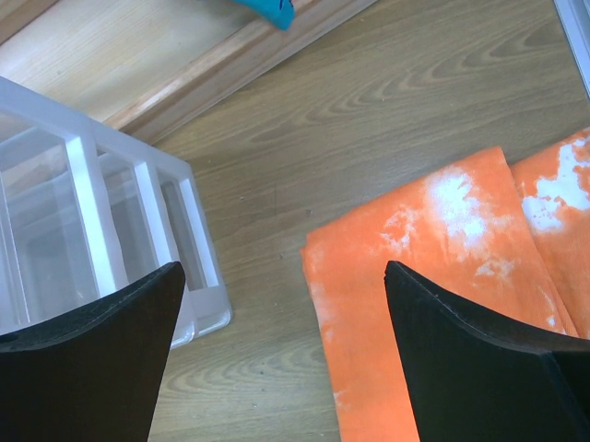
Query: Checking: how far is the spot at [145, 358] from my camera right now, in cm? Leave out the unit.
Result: 11.2
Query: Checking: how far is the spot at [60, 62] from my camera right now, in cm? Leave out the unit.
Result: 41.3
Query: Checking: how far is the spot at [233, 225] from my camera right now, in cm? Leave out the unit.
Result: 35.1
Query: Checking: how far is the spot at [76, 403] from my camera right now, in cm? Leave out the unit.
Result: 7.8
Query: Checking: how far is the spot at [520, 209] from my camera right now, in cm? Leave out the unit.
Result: 25.6
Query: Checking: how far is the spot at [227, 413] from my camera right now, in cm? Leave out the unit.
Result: 33.6
